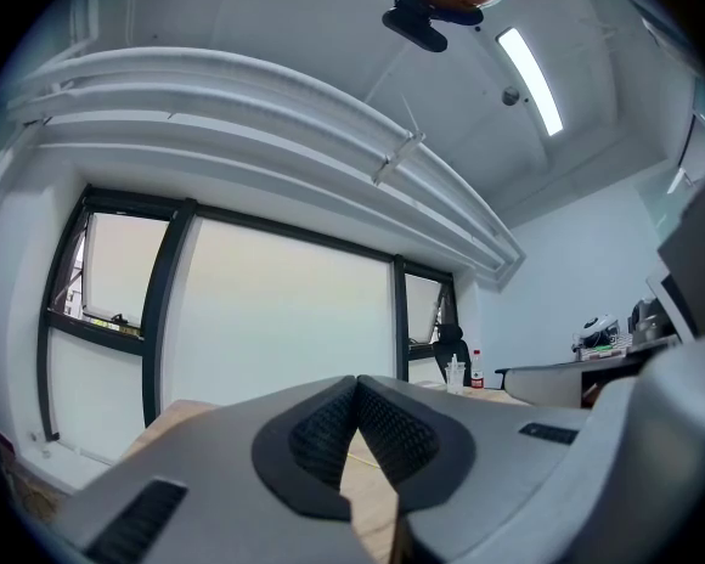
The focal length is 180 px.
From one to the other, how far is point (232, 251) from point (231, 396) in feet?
2.701

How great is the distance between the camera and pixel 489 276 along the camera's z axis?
215.0cm

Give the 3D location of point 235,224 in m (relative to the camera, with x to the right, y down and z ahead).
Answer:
(-0.729, -0.360, 1.005)

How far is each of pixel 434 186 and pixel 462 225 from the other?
0.579 metres

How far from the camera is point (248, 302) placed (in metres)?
0.959

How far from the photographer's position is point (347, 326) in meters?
1.236

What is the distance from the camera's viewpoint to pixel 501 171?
6.460 feet

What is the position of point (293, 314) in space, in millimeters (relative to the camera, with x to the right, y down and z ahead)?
(-357, 195, 1074)

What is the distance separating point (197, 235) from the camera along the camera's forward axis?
882 mm

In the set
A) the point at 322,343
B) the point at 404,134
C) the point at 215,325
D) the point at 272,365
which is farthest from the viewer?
the point at 322,343

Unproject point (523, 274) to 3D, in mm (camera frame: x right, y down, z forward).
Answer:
(2334, -113, 1968)

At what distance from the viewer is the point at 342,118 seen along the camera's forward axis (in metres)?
0.658

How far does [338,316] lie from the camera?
4.012 feet

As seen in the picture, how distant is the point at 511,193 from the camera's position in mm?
2186

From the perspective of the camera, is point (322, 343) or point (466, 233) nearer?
point (322, 343)

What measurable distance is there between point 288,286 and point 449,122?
2296 mm

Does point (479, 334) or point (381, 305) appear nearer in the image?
point (381, 305)

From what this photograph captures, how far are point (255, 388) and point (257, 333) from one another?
0.306m

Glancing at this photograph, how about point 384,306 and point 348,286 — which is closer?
point 348,286

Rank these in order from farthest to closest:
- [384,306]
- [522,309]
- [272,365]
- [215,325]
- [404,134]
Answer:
[522,309]
[384,306]
[272,365]
[215,325]
[404,134]

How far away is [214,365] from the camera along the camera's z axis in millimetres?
784

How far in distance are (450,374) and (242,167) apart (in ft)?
4.759

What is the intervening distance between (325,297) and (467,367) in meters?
1.260
